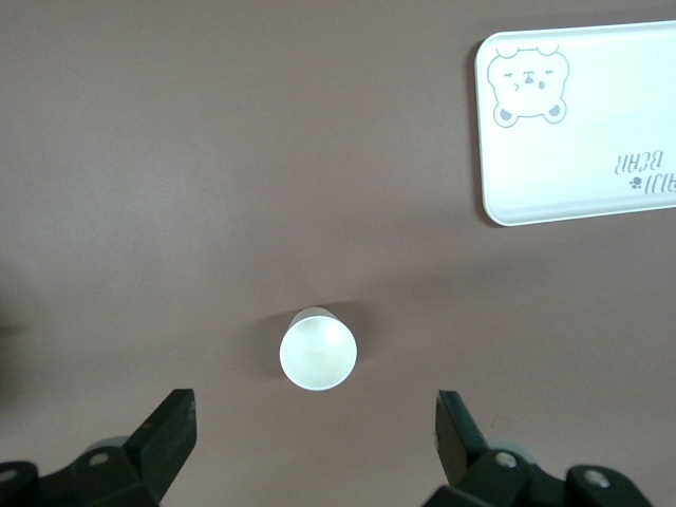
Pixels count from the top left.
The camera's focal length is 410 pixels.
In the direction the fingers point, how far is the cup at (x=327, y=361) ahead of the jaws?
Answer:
24.4 cm
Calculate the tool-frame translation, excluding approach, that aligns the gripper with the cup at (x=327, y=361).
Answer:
left 0.4 cm, down 6.4 cm
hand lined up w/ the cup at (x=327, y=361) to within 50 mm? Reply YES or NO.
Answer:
NO
